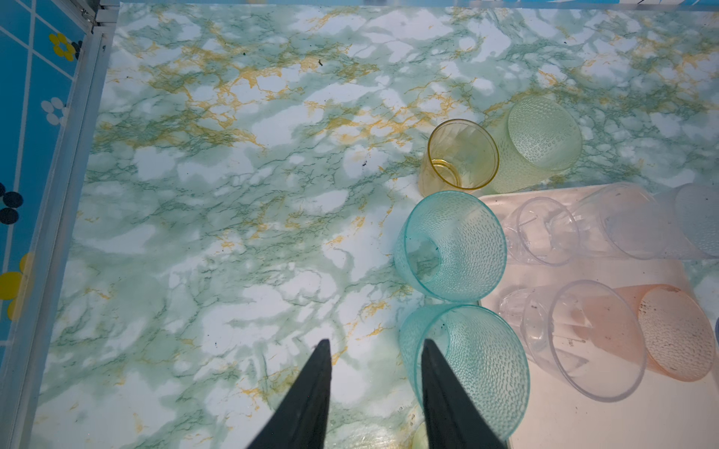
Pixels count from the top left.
> how far away is the point at (349, 376) from the camera in this shot
~25.8 cm
> how far away is the point at (421, 298) from the camera in this shot
~28.6 cm
> how far away is the point at (95, 329) from the camera in this shot
~24.7 cm
